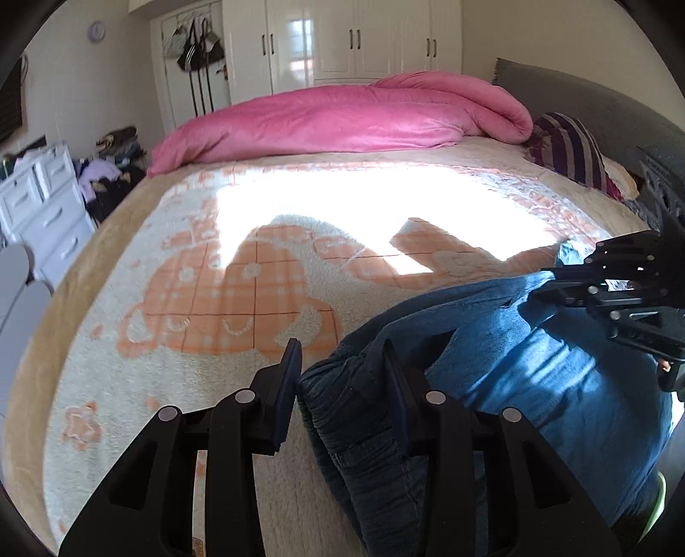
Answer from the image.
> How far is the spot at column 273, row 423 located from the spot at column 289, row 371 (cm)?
2.8 cm
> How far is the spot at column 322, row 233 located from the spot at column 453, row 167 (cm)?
43.4 cm
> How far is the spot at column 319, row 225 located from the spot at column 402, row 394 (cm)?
29.9 cm
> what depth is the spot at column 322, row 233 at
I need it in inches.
13.2 in
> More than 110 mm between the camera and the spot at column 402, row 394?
no
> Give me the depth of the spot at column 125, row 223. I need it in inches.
16.2 in
